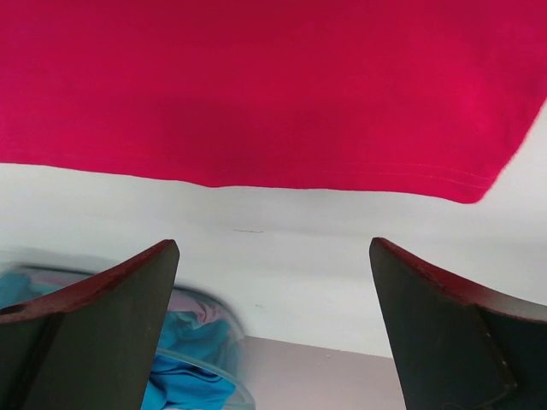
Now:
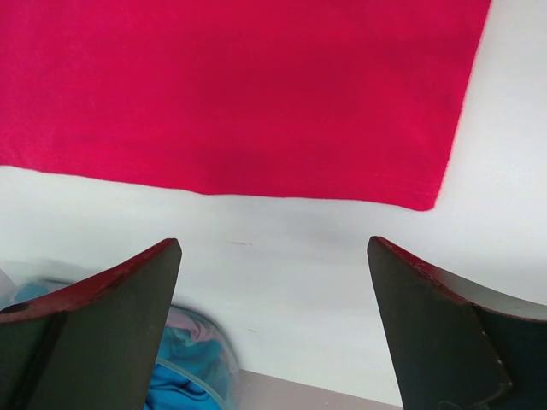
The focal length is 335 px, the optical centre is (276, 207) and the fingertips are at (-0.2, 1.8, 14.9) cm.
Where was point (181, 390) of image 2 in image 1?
[192, 373]
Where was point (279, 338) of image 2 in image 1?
[287, 312]
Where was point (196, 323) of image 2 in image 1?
[201, 305]
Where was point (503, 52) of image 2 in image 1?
out of view
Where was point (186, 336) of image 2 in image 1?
[192, 318]
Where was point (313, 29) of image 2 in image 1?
out of view
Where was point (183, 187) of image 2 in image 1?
[181, 178]
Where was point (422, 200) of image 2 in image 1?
[471, 193]
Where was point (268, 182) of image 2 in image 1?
[286, 172]
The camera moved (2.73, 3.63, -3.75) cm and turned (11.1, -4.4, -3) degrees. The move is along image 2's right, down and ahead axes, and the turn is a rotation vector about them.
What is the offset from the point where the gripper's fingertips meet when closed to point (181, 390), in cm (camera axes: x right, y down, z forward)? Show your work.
In image 1: (192, 373)
Lens distortion: small
With the camera's turn undone = (192, 373) rotated by (-11.1, 4.4, 3) degrees = (199, 455)
Shift in y = 455 - 390 = 65 px
Pixels from centre = 455 - 207 = 248 px
Depth = (focal length · move down - pixels from centre · move ahead) / shift = (335 · 3.63 - 248 · (-3.75)) / 65 = (1216.05 - (-930)) / 65 = 2146.05 / 65 = 33.0 cm
Right of the camera ≈ -9.5 cm
Down from the camera ≈ 18.2 cm
Offset = (right, down, depth) - fingertips = (-9.5, 18.2, 33.0) - (-0.2, 1.8, 14.9) = (-9.3, 16.4, 18.1) cm
Between the fingers? no
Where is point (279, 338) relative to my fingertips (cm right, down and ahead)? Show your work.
In image 1: (287, 312)
Lens distortion: small
With the camera's turn undone = (287, 312) rotated by (-11.1, 4.4, 3) degrees = (307, 391)
Shift in y = 391 - 338 = 53 px
Pixels from centre = 391 - 207 = 184 px
Depth = (focal length · move down - pixels from centre · move ahead) / shift = (335 · 3.63 - 184 · (-3.75)) / 53 = (1216.05 - (-690)) / 53 = 1906.05 / 53 = 36.0 cm
Right of the camera = (x - centre x) · depth / focal length = (279 - 276) · 36.0 / 335 = 0.3 cm
Down from the camera = (y - centre y) · depth / focal length = (338 - 207) · 36.0 / 335 = 14.1 cm
Offset = (right, down, depth) - fingertips = (0.3, 14.1, 36.0) - (-0.2, 1.8, 14.9) = (0.5, 12.3, 21.1) cm
Between the fingers? no
